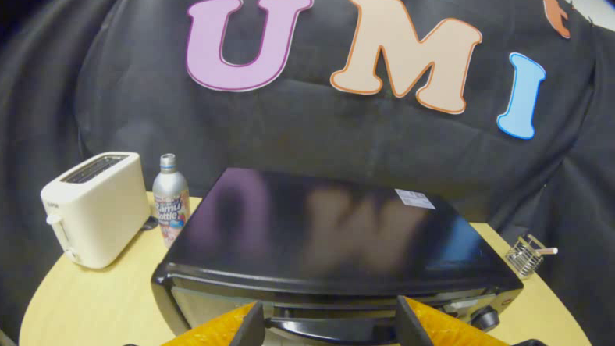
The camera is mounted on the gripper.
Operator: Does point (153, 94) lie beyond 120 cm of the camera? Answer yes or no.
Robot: No
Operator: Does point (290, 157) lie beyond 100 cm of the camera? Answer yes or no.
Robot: No
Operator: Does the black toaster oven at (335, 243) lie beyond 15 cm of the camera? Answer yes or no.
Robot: Yes
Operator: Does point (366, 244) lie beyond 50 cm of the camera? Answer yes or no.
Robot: No
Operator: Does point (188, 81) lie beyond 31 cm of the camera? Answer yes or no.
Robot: Yes
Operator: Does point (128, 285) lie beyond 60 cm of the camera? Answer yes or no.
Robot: No
